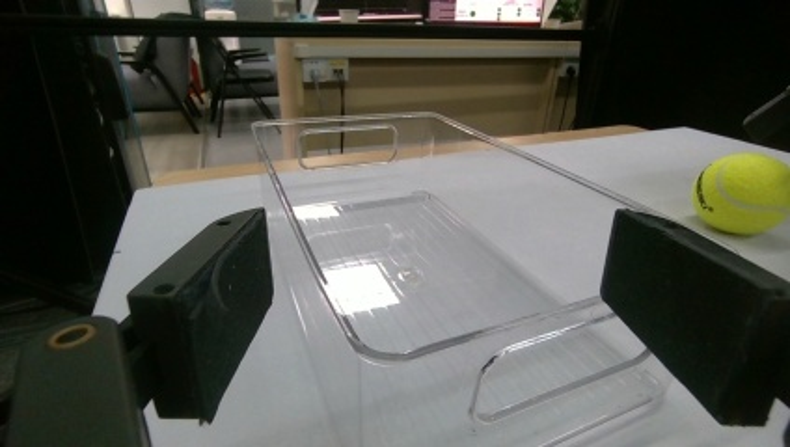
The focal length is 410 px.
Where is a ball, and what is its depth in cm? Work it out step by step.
Location: (742, 192)
Edges: (739, 153), (739, 233)
Apparent size = 233 - 153 = 80 px
Real size ≈ 6.6 cm
Distance from the camera = focal length * real size / apparent size = 410 * 6.6 / 80 = 33.8 cm
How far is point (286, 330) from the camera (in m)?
0.23
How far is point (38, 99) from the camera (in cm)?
88.0
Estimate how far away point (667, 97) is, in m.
0.99
